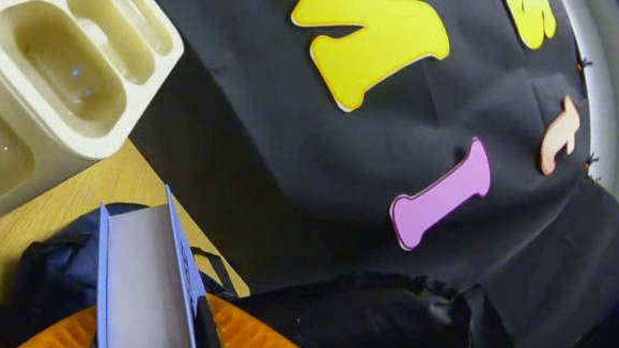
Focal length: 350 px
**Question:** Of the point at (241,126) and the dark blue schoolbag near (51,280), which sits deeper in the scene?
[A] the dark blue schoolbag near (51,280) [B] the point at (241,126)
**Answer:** [B]

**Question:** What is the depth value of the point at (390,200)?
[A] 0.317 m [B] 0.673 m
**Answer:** [B]

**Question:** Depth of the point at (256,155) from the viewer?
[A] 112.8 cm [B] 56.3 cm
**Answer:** [B]

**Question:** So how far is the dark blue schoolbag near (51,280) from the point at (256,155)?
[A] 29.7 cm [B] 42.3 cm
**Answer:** [B]

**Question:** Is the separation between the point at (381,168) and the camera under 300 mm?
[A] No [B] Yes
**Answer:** [A]

